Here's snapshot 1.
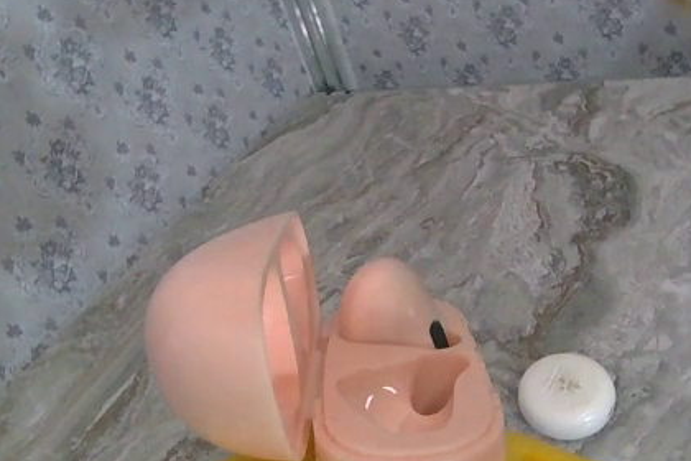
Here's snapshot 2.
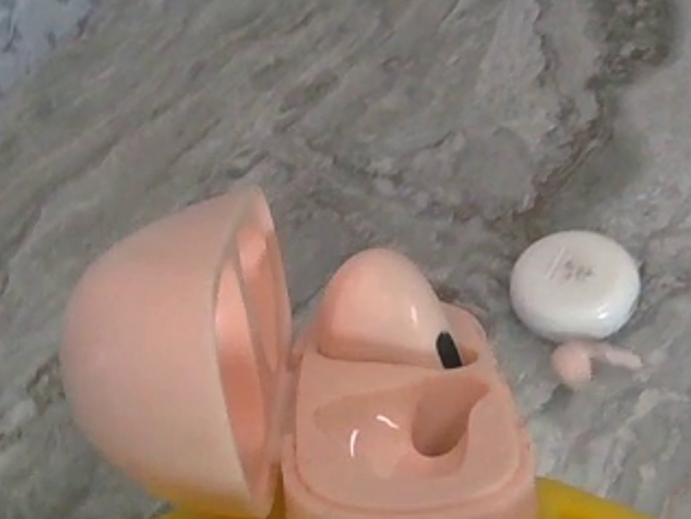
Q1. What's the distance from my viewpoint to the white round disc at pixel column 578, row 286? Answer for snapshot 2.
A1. 0.323 m

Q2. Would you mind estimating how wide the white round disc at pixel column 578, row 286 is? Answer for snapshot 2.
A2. 0.049 m

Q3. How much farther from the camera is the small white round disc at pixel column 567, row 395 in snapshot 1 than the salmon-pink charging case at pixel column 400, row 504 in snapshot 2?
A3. 0.269 m

